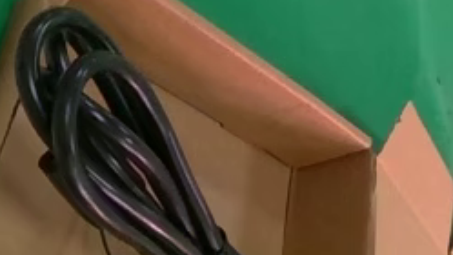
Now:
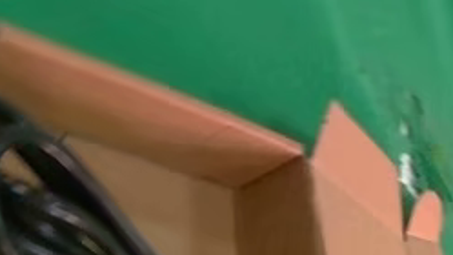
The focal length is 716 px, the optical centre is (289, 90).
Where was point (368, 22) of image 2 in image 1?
out of view
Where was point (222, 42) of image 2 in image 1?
[308, 22]
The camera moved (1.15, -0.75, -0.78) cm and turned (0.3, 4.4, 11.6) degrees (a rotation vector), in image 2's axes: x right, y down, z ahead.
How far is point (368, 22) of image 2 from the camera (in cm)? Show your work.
In image 1: out of view, so can't triangulate
Depth by eye ≈ 59.6 cm
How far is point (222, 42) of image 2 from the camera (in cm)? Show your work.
In image 1: (308, 22)
Lens distortion: small
Corrected for the turn = (308, 22) rotated by (-0.3, -4.4, -11.6) degrees = (240, 29)
Disparity in x = 240 − 222 = 18 px
Pixels from centre = 240 − 289 = -49 px
Depth = (focal length × move right − pixels from centre × move ahead) / disparity = (716 × 1.15 − (-49) × (-0.78)) / 18 = (823.4 − 38.22) / 18 = 785.18 / 18 = 43.6 cm
